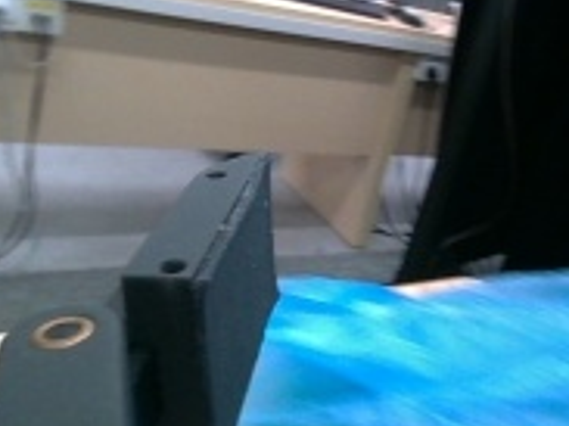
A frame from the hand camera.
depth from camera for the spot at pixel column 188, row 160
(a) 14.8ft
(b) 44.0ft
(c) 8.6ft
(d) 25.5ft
(c) 8.6ft
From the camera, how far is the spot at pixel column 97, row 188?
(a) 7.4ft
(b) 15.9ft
(a) 7.4ft
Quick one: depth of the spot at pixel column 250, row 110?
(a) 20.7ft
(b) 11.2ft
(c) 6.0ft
(c) 6.0ft
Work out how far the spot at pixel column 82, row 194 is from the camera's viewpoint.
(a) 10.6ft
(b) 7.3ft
(b) 7.3ft
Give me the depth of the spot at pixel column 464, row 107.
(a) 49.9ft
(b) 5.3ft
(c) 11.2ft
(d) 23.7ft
(b) 5.3ft
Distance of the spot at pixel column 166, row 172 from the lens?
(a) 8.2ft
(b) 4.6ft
(a) 8.2ft
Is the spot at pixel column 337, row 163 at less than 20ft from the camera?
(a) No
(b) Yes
(b) Yes
